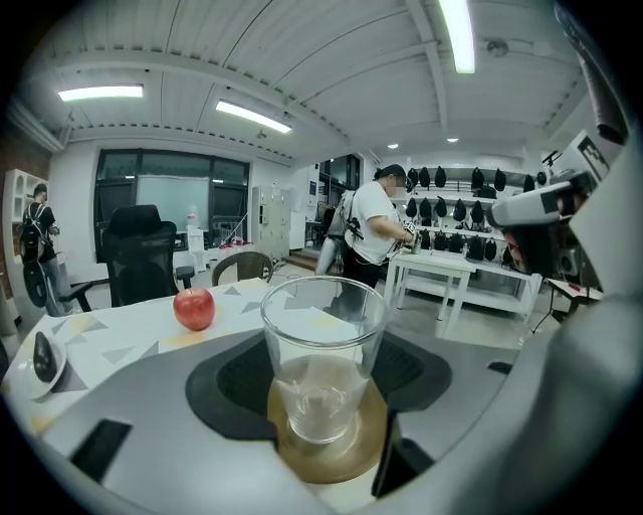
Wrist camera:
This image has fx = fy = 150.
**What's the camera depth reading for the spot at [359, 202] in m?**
Roughly 1.06 metres.

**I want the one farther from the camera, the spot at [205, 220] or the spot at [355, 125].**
The spot at [205, 220].

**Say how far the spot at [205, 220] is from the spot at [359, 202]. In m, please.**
Roughly 3.55 metres.

